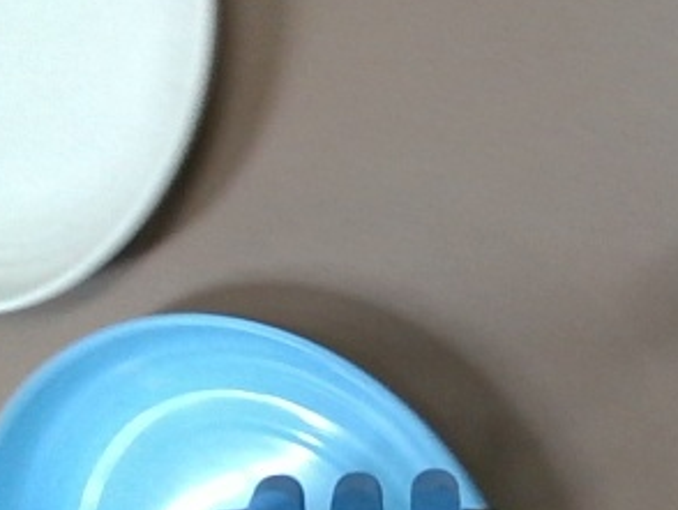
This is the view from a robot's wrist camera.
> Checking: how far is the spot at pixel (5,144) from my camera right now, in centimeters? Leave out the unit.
30.5
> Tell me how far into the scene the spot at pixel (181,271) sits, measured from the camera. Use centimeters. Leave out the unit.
28.7
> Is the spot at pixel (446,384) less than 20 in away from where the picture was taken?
Yes
